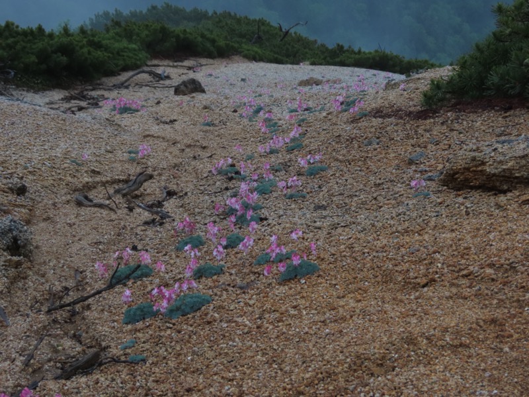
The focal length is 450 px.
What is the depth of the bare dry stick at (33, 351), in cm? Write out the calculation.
Edge pixels: (46, 333), (23, 367)
Actual size ≈ 37.7 cm
Apparent size = sqrt((46 - 23)^2 + (367 - 333)^2) = 41 px
Distance = focal length * actual size / apparent size = 450 * 37.7 / 41 = 413.8 cm
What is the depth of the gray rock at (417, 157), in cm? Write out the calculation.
Edge pixels: (408, 161), (425, 153)
Actual size ≈ 29.7 cm
Apparent size = sqrt((425 - 408)^2 + (161 - 153)^2) = 19 px
Distance = focal length * actual size / apparent size = 450 * 29.7 / 19 = 703.4 cm
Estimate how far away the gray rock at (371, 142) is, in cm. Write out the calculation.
Edge pixels: (363, 143), (379, 141)
Actual size ≈ 29.8 cm
Apparent size = sqrt((379 - 363)^2 + (143 - 141)^2) = 16 px
Distance = focal length * actual size / apparent size = 450 * 29.8 / 16 = 838.1 cm
